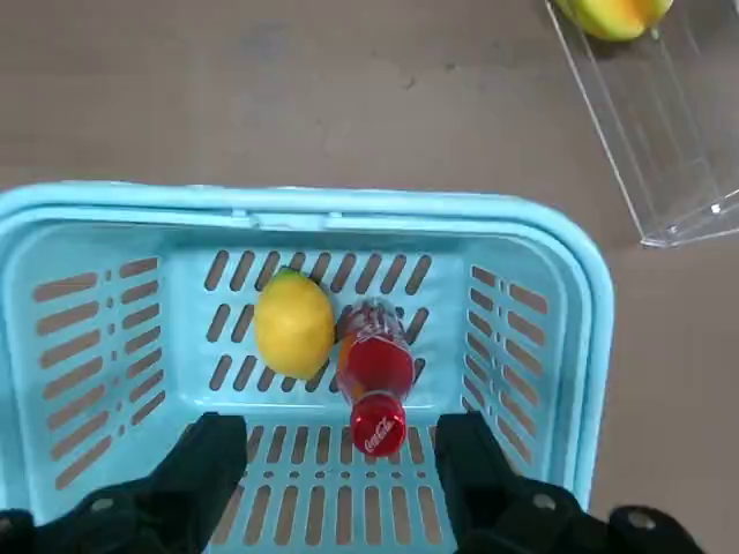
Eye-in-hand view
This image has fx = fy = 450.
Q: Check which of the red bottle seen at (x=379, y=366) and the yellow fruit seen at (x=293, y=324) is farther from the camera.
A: yellow fruit
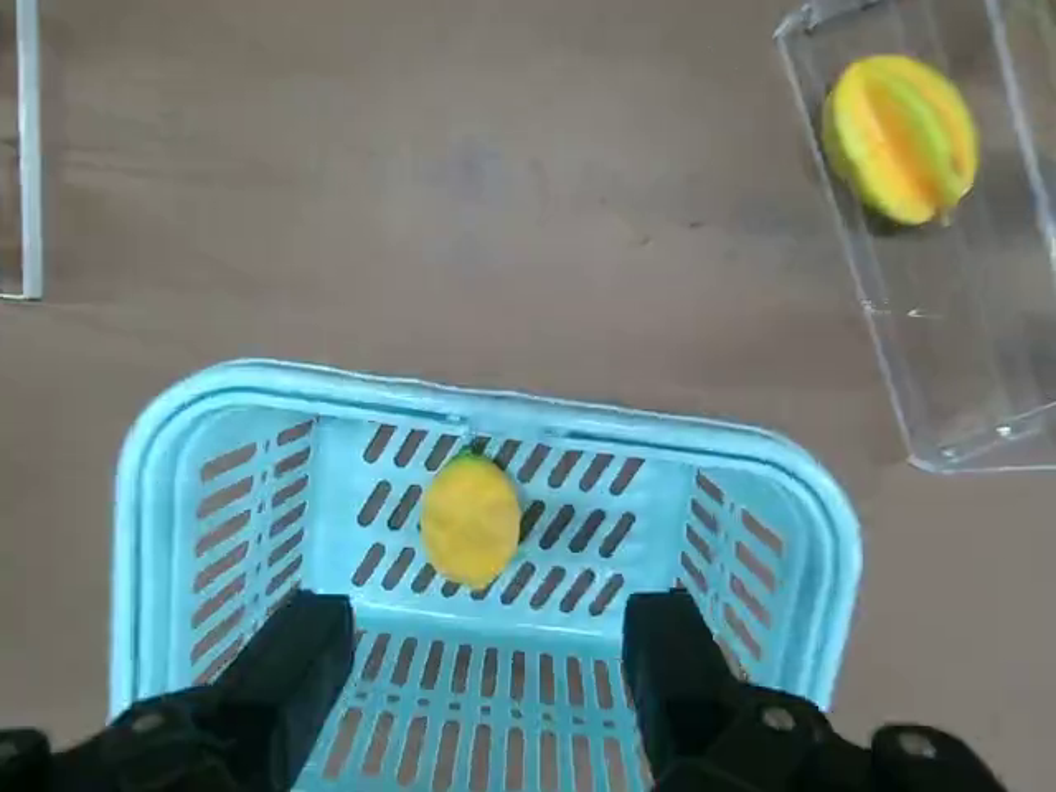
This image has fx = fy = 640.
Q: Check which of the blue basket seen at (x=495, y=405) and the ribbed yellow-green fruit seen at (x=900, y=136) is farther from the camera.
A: ribbed yellow-green fruit
